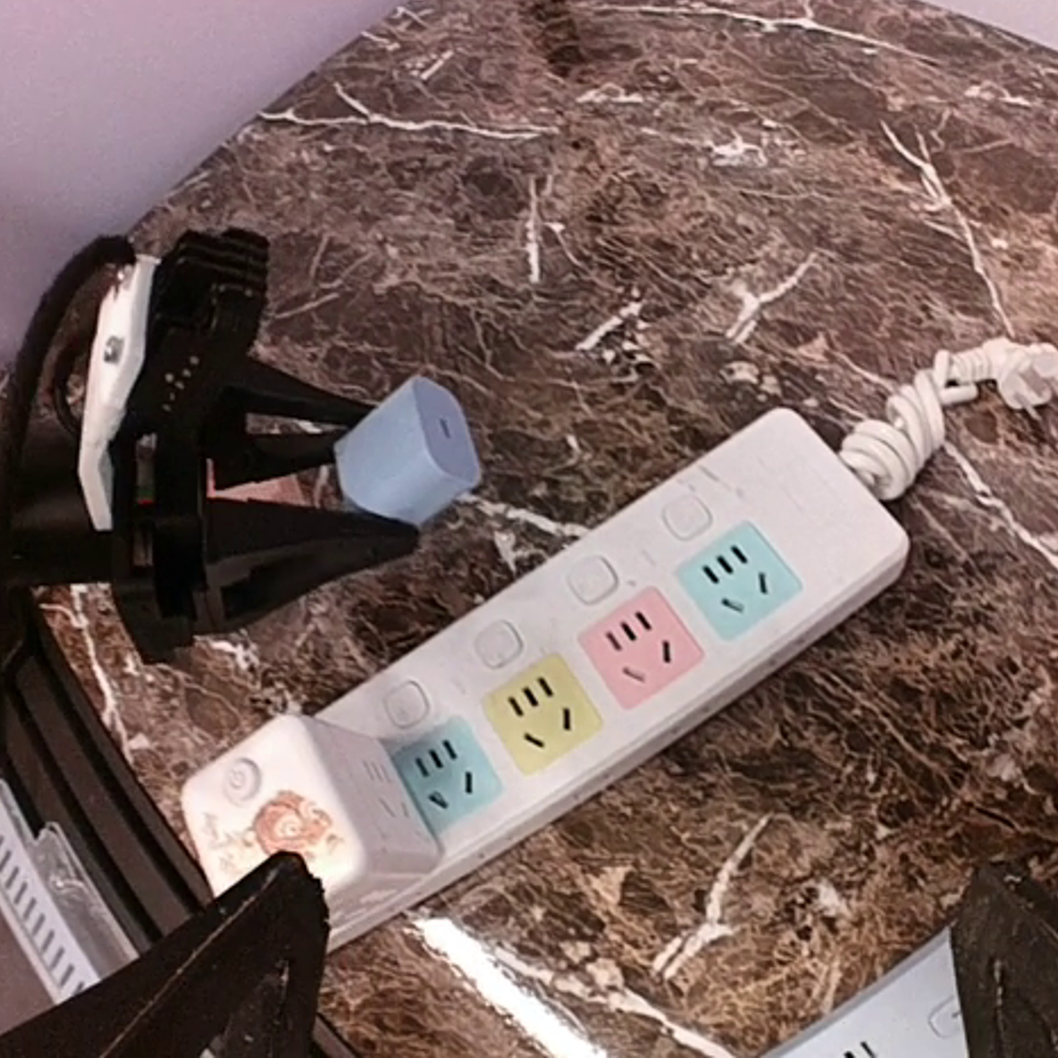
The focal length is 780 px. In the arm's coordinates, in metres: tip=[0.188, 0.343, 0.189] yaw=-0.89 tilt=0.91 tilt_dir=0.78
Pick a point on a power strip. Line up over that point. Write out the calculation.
Power strip: pixel (718, 575)
Going straight down, the gripper lands at: (708, 884)
Gap right in the image ≈ 0.008 m
Gap up in the image ≈ 0.108 m
Image right, in the arm's axes = (cos(yaw), sin(yaw)) = (cos(-0.89), sin(-0.89)) = (0.629, -0.777)
Image up, in the arm's axes = (-sin(yaw), cos(yaw)) = (0.777, 0.629)
Move = gap right * image right + gap up * image up = 0.008 * (0.629, -0.777) + 0.108 * (0.777, 0.629) = (0.089, 0.062) m
Target = tip + move = (0.188, 0.343) + (0.089, 0.062) = (0.277, 0.405) m
Distance to move = sqrt(0.089^2 + 0.062^2) = 0.108 m
Lined up already (within 0.02 m)? 0.108 >= 0.02, so no
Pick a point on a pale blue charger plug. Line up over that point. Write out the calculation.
Pale blue charger plug: pixel (405, 462)
Going straight down, the gripper lands at: (708, 884)
Gap right in the image ≈ -0.090 m
Gap up in the image ≈ 0.130 m
Image right, in the arm's axes = (cos(yaw), sin(yaw)) = (cos(-0.89), sin(-0.89)) = (0.629, -0.777)
Image up, in the arm's axes = (-sin(yaw), cos(yaw)) = (0.777, 0.629)
Move = gap right * image right + gap up * image up = -0.090 * (0.629, -0.777) + 0.130 * (0.777, 0.629) = (0.044, 0.152) m
Target = tip + move = (0.188, 0.343) + (0.044, 0.152) = (0.232, 0.495) m
Distance to move = sqrt(0.044^2 + 0.152^2) = 0.158 m
Lined up already (within 0.02 m)? 0.158 >= 0.02, so no
